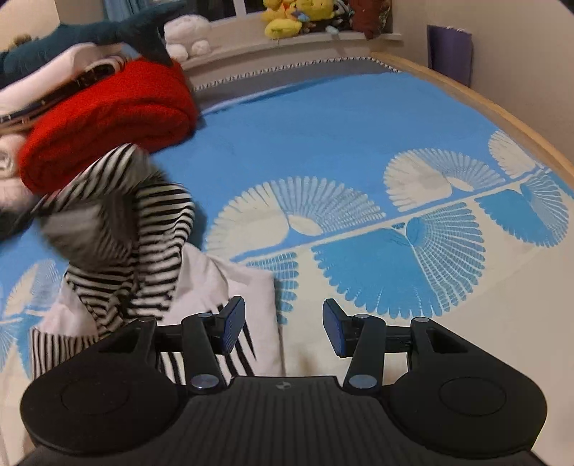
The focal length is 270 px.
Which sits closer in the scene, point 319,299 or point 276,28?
point 319,299

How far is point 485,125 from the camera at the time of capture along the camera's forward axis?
0.505 m

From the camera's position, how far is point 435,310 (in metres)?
0.267

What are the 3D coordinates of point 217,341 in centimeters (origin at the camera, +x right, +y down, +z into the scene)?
(-2.5, 3.6, 9.1)

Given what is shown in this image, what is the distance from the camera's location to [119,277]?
12.92 inches

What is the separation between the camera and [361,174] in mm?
441

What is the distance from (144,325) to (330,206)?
1.145ft

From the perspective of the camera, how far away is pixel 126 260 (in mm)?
335

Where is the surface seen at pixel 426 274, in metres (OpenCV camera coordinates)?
(0.174, 0.041, 0.299)

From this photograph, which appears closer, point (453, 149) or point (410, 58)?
point (453, 149)

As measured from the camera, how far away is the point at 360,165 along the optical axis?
0.458 m

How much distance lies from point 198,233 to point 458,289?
0.381m

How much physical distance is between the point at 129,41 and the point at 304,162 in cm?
68.4

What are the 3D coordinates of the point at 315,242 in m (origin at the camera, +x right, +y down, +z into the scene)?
(0.039, 0.001, 0.361)

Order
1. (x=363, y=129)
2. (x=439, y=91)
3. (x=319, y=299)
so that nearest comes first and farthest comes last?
(x=319, y=299) → (x=363, y=129) → (x=439, y=91)

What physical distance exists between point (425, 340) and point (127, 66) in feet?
2.918

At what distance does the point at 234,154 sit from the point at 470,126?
580 mm

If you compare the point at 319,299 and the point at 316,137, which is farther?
the point at 316,137

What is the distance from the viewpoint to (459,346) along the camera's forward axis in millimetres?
67

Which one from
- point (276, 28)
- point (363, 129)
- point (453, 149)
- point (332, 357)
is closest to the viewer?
point (332, 357)

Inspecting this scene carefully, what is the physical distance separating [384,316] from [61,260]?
61.5 cm

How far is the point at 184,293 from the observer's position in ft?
1.062

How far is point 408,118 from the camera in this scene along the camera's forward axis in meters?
0.556
